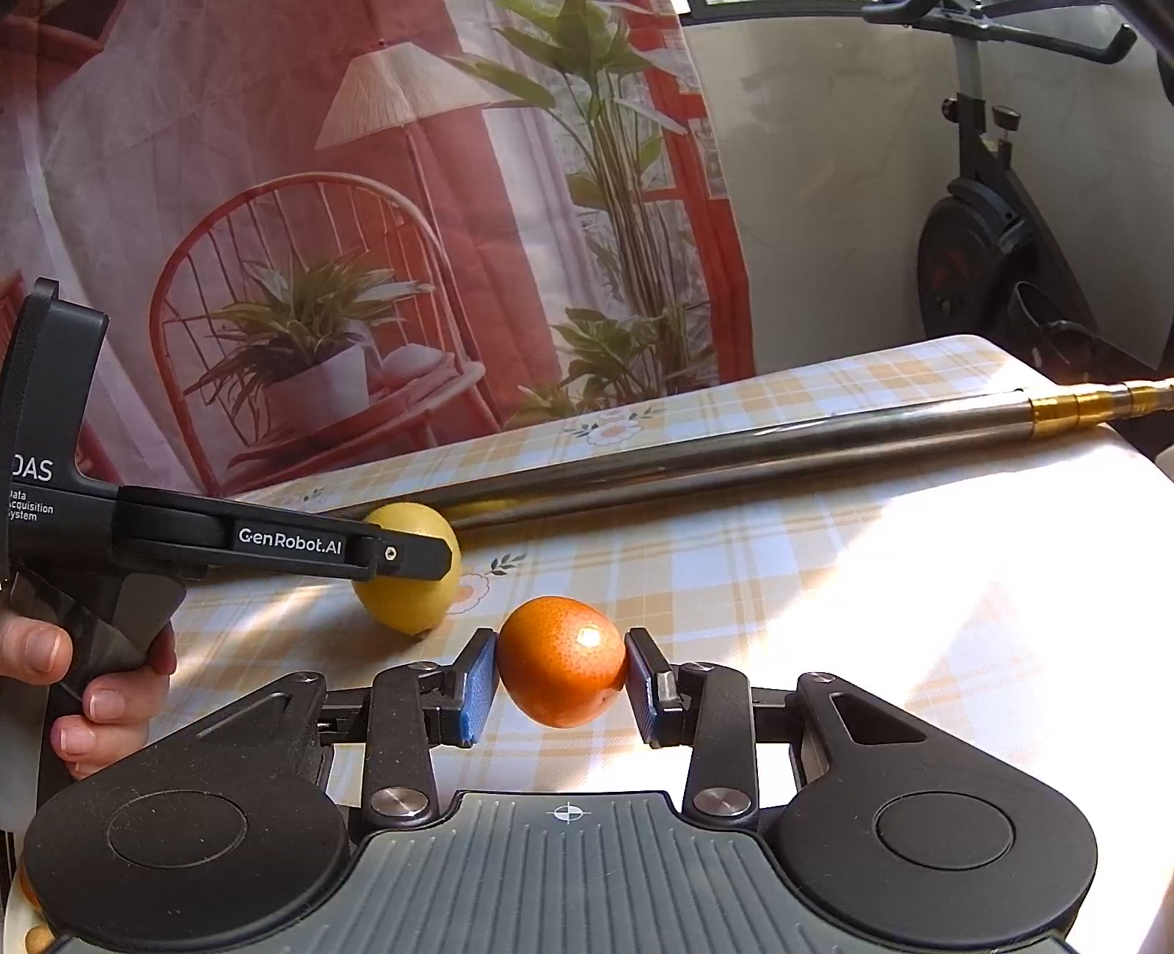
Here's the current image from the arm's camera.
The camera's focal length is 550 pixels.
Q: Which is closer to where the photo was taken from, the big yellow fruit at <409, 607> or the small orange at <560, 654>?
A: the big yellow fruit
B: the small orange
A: B: the small orange
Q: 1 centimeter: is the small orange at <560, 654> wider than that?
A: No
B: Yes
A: B: Yes
